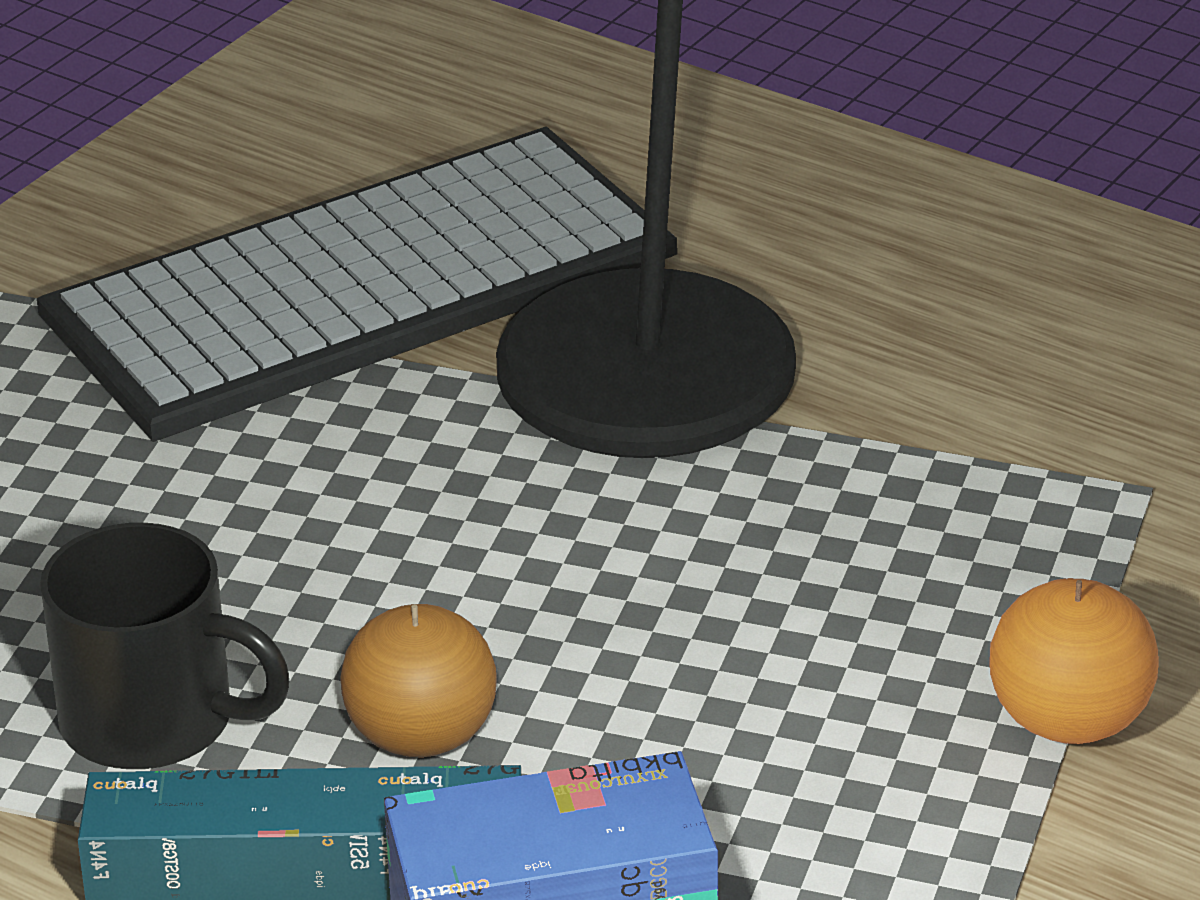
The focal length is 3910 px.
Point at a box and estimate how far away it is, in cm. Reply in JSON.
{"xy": [249, 831], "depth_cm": 160.8}
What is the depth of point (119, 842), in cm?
160.7
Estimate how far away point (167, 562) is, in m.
1.72
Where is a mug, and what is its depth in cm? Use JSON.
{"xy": [153, 667], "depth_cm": 166.6}
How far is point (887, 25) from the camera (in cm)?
366.8
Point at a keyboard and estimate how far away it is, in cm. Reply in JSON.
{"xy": [346, 281], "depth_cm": 197.2}
